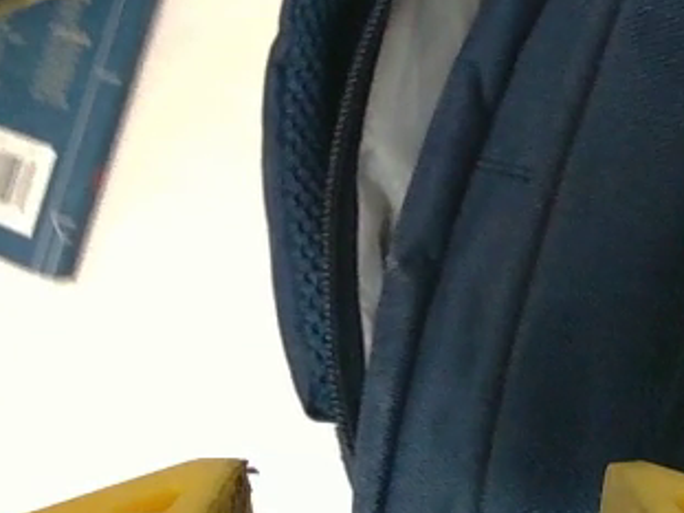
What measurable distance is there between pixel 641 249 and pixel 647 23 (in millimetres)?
35

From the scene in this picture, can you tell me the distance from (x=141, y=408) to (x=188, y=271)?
1.82 inches

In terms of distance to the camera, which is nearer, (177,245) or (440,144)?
(440,144)

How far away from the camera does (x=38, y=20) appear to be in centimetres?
29.9

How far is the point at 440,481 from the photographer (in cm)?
14.8

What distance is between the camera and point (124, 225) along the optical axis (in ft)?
0.945

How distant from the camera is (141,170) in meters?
0.286

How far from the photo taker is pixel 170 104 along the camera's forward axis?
0.282 m

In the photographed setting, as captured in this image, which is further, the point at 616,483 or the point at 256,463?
the point at 256,463

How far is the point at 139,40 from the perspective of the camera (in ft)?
0.936

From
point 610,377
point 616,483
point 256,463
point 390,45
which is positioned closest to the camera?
point 616,483

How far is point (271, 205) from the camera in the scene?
19.8cm

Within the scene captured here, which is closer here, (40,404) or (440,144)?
(440,144)

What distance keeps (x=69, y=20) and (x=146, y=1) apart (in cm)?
3.0

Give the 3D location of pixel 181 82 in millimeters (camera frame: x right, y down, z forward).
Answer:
(-52, -57, 281)

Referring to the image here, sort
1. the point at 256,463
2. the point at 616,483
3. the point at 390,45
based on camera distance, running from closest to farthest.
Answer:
the point at 616,483
the point at 390,45
the point at 256,463

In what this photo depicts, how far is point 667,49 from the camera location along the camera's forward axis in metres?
0.126

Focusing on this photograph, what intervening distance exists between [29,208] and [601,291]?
227 millimetres

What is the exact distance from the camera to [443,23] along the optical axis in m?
0.169

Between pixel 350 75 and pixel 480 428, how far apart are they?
0.076m

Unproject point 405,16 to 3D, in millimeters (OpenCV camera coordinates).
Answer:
(13, -49, 173)

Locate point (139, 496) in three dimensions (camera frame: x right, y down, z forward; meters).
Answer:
(-0.019, 0.022, 0.084)

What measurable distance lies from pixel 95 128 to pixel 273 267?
0.121 meters
